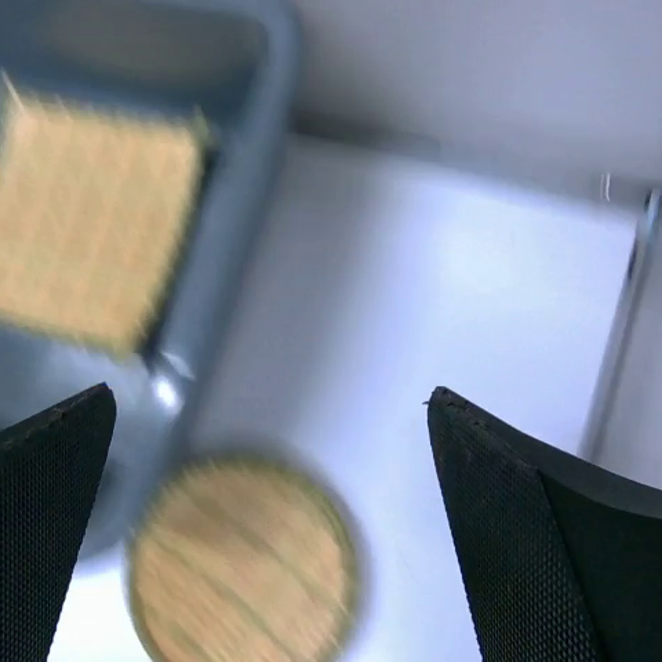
Q: Along the line the hand is pointing, how far ahead of the fingertips does the round woven disc lie? Roughly is fine. Tell me briefly.
A: 5 cm more.
Q: Could you tell me how far to the left or right the round woven disc is from the fingers? Roughly is fine. Tell me briefly.
A: Around 3 cm left.
